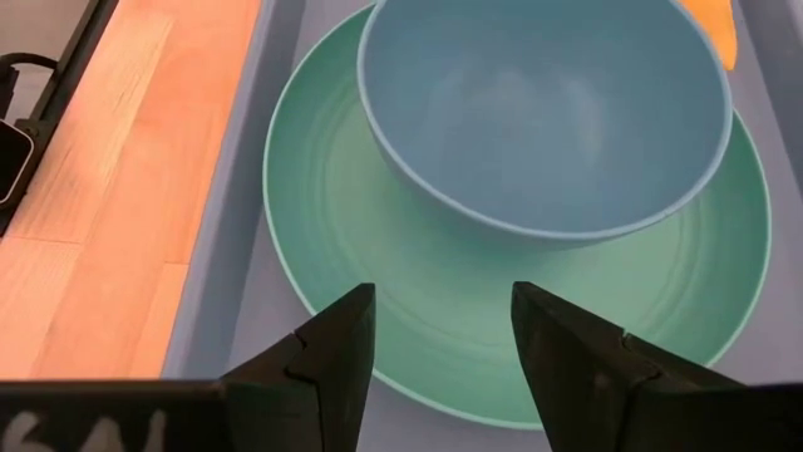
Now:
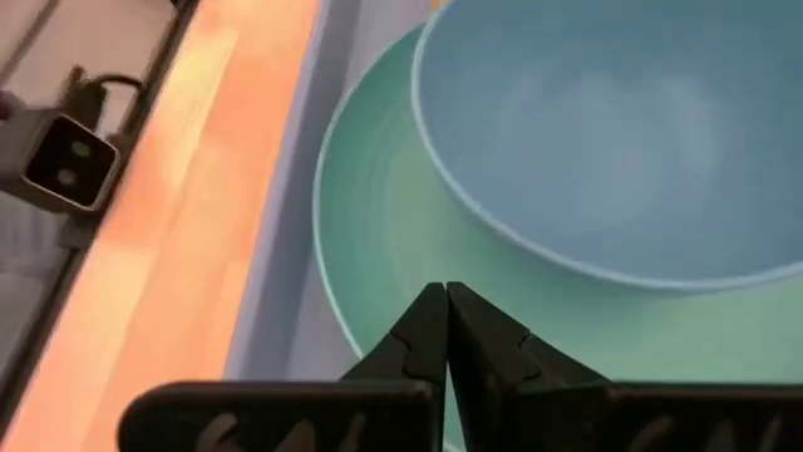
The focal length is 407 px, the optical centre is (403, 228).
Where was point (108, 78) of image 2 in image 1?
[19, 59]
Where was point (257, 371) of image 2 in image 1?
[199, 368]
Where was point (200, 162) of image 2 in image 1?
[131, 154]
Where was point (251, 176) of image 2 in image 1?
[189, 170]
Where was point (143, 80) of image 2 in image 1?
[61, 62]
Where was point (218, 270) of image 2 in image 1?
[154, 267]
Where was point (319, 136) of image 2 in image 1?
[262, 133]
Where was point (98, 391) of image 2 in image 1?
hidden
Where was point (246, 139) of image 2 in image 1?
[183, 132]
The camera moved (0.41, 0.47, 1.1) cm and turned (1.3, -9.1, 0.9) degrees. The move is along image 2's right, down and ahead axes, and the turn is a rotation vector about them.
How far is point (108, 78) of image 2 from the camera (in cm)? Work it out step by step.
Match in image 1: (19, 59)
Lens distortion: small
Without the rotation = (19, 59) rotated by (-1.3, 9.1, -0.9) degrees = (126, 94)
Parallax in x = 126 - 108 = 18 px
Pixels from centre = 126 - 403 = -277 px
Depth = (focal length * move right - pixels from centre * move ahead) / parallax = (407 * 0.41 - (-277) * 1.1) / 18 = (166.87 - (-304.7)) / 18 = 471.57 / 18 = 26.2 cm
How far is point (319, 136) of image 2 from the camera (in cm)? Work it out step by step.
Match in image 1: (262, 133)
Lens distortion: small
Without the rotation = (262, 133) rotated by (-1.3, 9.1, -0.9) degrees = (330, 148)
Parallax in y = 148 - 136 = 12 px
Pixels from centre = 148 - 228 = -80 px
Depth = (focal length * move down - pixels from centre * move ahead) / parallax = (407 * 0.47 - (-80) * 1.1) / 12 = (191.29 - (-88)) / 12 = 279.29 / 12 = 23.3 cm
